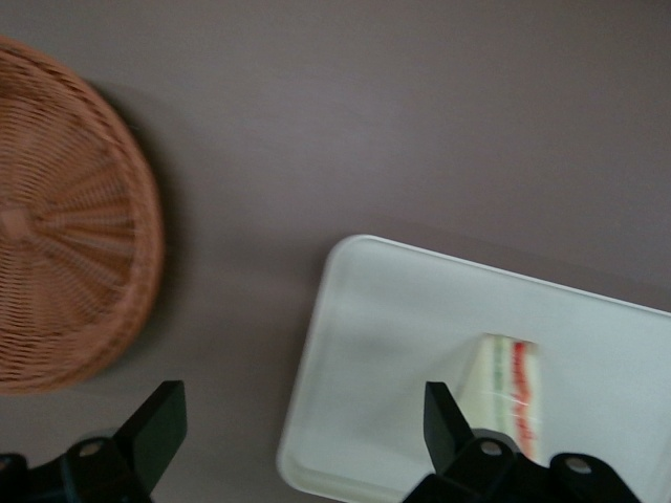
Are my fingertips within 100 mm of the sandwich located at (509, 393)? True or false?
false
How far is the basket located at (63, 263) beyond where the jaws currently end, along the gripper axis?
213 mm
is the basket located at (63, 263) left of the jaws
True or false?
true
